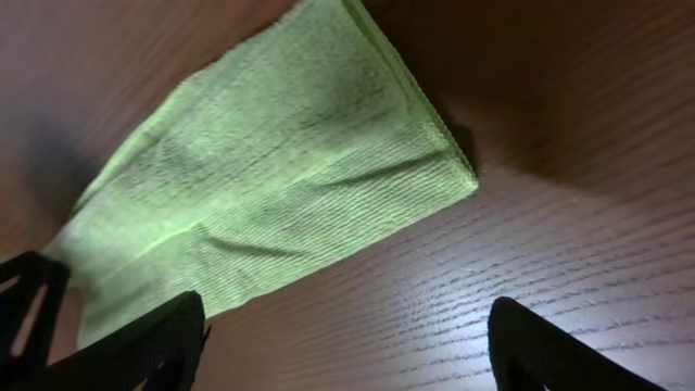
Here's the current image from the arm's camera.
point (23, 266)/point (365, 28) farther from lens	point (23, 266)
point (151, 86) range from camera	217 millimeters
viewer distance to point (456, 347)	165 millimeters
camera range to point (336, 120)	149 millimeters
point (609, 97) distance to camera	123 millimeters
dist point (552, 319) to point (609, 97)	89 millimeters
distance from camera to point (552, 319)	145 millimeters
